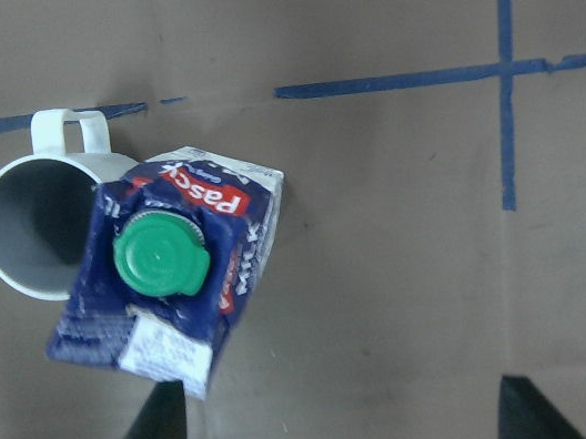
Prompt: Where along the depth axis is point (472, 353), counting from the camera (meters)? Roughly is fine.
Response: About 0.41m.

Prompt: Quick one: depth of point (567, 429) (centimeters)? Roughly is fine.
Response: I'd say 11cm.

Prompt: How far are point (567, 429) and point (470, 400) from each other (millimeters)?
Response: roughly 330mm

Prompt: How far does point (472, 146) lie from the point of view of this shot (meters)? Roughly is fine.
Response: 0.38m.

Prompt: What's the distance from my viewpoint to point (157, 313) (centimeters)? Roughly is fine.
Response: About 20cm.

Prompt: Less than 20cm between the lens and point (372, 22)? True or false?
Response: False.

